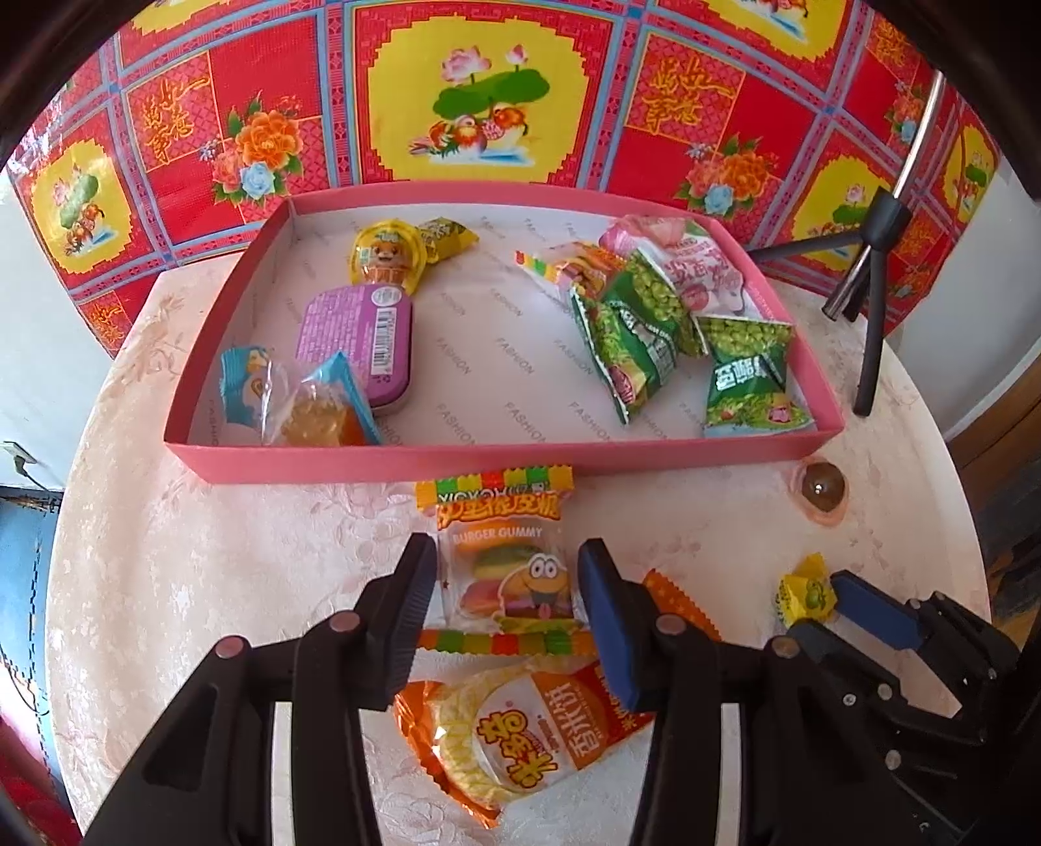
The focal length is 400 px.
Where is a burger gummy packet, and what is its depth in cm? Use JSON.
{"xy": [507, 576], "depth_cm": 10.3}
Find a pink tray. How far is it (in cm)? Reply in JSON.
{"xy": [189, 424], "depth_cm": 11.4}
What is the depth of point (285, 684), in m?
0.060
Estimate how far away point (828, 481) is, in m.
0.144
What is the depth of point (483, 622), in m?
0.099
